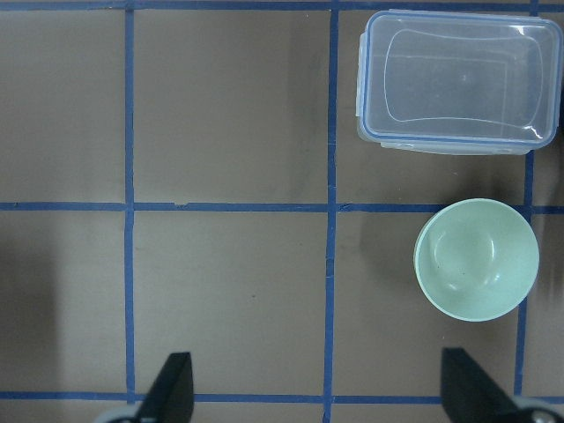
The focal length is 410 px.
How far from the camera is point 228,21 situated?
48.0 cm

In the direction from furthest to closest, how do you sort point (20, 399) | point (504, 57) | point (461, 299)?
point (20, 399)
point (461, 299)
point (504, 57)

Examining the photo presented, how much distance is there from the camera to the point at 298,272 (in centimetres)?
49.7

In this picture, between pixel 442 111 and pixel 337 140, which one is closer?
pixel 442 111

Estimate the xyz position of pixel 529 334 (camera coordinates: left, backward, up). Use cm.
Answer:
(-30.2, -50.1, -14.9)

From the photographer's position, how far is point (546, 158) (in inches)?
19.25

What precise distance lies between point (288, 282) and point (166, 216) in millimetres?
167

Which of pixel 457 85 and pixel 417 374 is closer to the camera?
pixel 457 85

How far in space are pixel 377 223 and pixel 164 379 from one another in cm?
40.0

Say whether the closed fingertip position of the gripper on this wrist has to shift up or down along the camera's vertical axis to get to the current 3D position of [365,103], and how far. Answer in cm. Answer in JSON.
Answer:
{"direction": "up", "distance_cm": 16.7}

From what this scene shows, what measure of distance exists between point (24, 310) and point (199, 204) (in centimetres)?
25.2

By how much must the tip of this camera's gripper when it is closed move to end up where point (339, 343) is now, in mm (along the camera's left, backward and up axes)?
(-57, -341, -102)

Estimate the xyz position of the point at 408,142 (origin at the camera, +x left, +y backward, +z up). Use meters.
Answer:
(-0.126, -0.414, 0.071)

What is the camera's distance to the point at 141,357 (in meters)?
0.50

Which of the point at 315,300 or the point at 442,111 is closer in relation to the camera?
the point at 442,111

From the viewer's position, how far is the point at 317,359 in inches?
19.78

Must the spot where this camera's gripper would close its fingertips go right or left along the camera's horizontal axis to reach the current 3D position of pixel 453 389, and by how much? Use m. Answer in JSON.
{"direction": "right", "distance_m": 0.044}

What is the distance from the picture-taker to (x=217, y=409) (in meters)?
0.51

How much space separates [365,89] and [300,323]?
0.28m

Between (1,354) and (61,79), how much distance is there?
34.4cm

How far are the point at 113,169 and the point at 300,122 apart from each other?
9.09 inches

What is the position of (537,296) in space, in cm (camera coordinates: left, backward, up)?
(-31.0, -49.8, -10.2)

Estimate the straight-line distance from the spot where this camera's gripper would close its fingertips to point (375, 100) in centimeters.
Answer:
31.2

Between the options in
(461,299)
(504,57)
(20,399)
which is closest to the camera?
(504,57)

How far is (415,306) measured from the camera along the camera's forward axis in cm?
49.9

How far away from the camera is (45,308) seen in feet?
1.64

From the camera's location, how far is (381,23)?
16.00 inches
